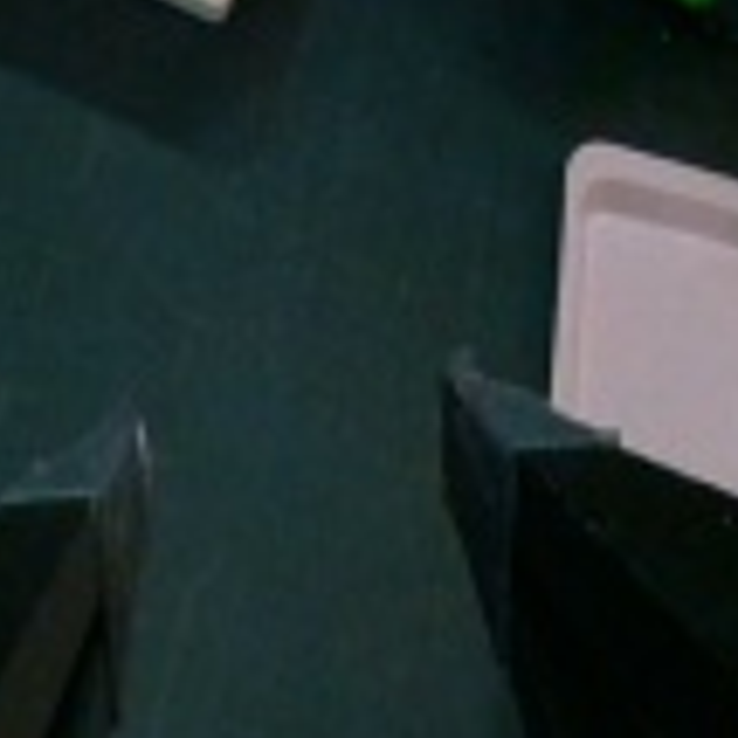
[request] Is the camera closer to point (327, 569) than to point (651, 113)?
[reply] yes
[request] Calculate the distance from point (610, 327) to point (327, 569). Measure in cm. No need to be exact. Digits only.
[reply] 13
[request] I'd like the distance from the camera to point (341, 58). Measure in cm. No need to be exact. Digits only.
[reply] 42
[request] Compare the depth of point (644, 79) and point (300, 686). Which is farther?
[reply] point (644, 79)
